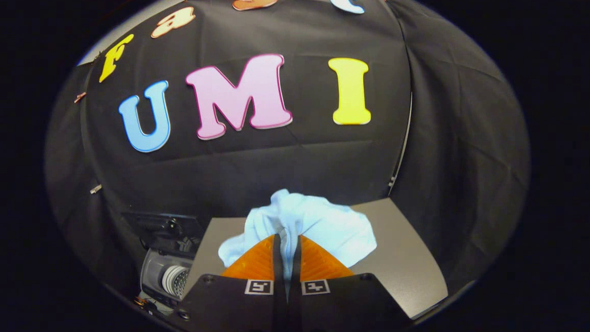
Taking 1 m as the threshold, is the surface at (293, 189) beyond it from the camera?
no

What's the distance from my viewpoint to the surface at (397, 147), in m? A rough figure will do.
0.66 m

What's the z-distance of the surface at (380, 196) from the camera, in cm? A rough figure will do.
79 cm

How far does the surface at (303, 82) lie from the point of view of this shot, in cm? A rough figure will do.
50 cm

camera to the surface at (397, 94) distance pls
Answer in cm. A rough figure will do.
54 cm

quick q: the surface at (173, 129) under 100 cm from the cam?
yes

